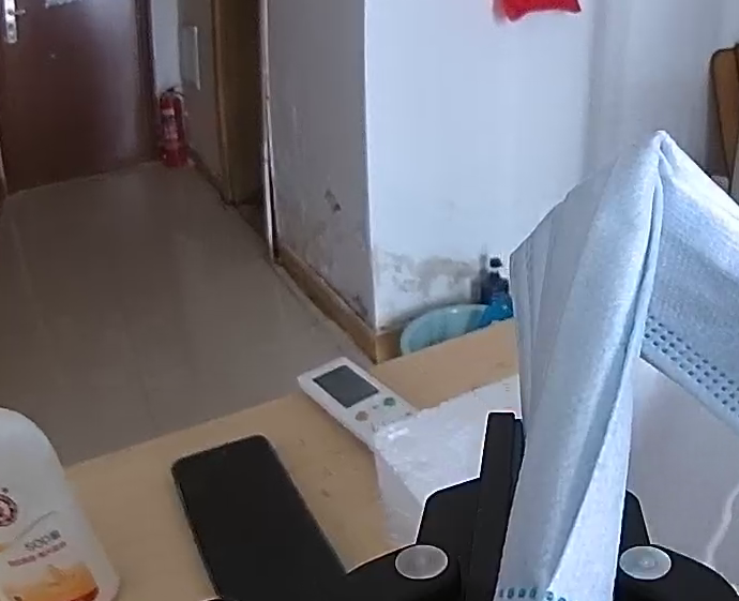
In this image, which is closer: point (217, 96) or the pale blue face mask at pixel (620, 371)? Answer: Going with the pale blue face mask at pixel (620, 371).
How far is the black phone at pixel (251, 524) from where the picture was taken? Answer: 0.401 m or so.
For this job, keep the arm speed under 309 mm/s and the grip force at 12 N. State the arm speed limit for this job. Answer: The arm speed must stay under 309 mm/s.
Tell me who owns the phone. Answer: The photo can't show who owns the phone.
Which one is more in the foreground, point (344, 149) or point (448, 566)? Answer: Point (448, 566).
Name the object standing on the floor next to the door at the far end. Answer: a red fire extinguisher
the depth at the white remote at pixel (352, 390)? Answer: Roughly 0.510 m from the viewpoint.
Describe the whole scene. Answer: A light wooden table holds a black phone, a white remote and a white bottle, with a pale blue face mask at the black gripper in front. Behind it, a tiled floor leads to a dark reddish-brown door with a red fire extinguisher beside it. The white walls are stained and peeling near the bottom.
